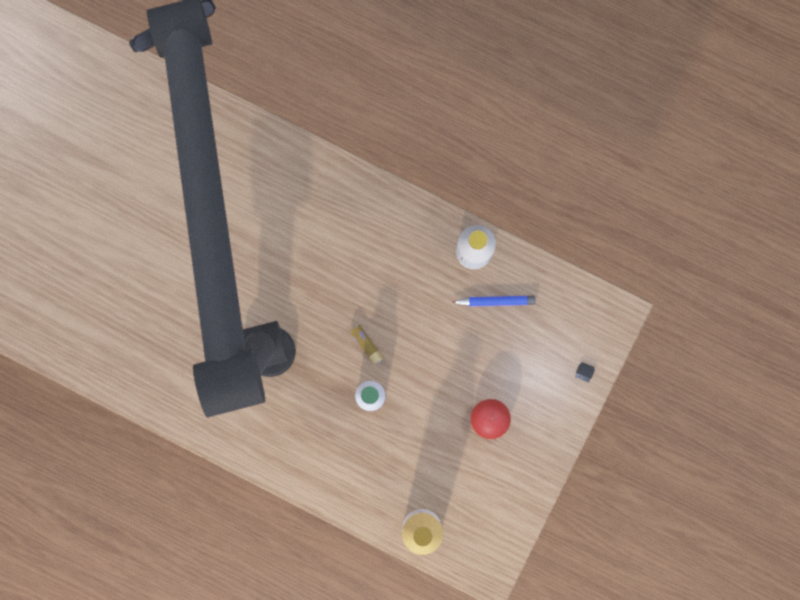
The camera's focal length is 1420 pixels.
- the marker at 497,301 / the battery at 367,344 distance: 0.23 m
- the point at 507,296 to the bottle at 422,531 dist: 0.45 m
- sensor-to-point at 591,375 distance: 2.40 m
